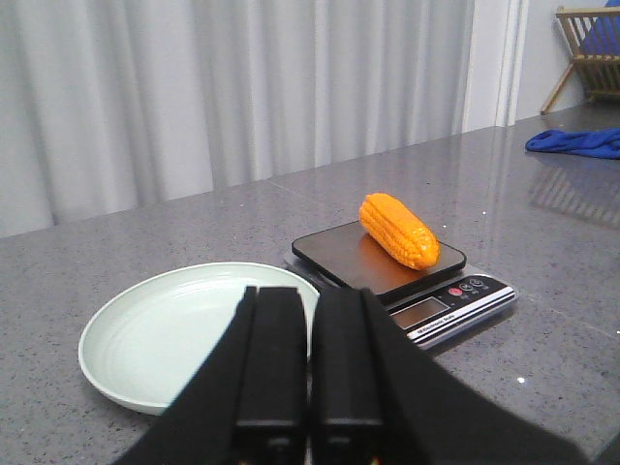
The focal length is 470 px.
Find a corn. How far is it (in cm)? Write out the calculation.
Pixel: (392, 225)
Edge pixels: (383, 247), (415, 215)
Size in pixels = √((415 − 383)² + (247 − 215)²) = 45 px
Actual size ≈ 4.6 cm
Depth = focal length × actual size / size in pixels = 470 × 4.6 / 45 = 48.0 cm
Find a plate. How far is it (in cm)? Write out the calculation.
Pixel: (142, 346)
Edge pixels: (89, 380), (291, 273)
Size in pixels = √((291 − 89)² + (380 − 273)²) = 229 px
Actual size ≈ 20.1 cm
Depth = focal length × actual size / size in pixels = 470 × 20.1 / 229 = 41.3 cm
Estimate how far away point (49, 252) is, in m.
0.602
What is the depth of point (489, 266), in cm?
52.5
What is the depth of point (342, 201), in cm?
74.9
